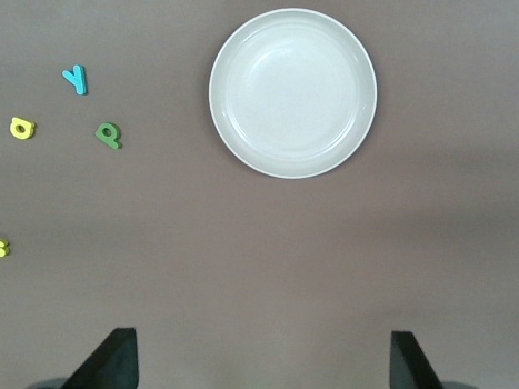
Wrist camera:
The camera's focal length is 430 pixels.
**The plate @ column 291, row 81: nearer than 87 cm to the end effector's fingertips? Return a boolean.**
True

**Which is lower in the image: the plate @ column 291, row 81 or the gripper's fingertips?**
The gripper's fingertips

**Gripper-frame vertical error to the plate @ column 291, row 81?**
14.1 cm up

